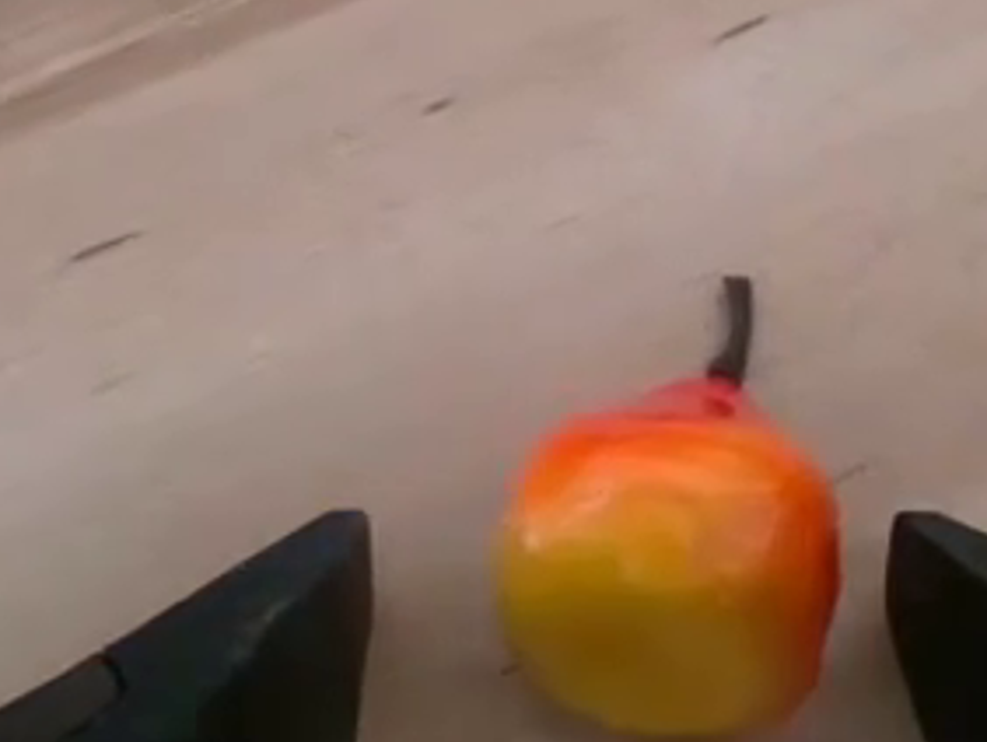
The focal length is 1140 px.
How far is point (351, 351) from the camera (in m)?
0.122
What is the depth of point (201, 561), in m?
0.114
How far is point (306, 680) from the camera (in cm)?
8.6
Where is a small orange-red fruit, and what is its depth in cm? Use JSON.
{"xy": [670, 568], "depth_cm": 8.8}
